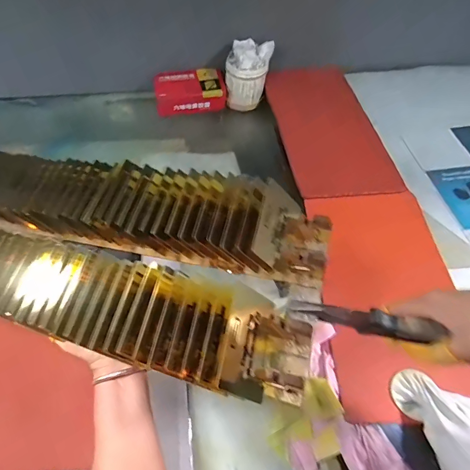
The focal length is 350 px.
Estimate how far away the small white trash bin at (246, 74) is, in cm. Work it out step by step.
Endpoints: (253, 39), (234, 110)
Actual size ~ 16.9 cm
Size in the image = sqrt((253 - 234)**2 + (110 - 39)**2) = 73 px
Distance from the camera = focal length * actual size / size in the image = 350 * 16.9 / 73 = 81.0 cm
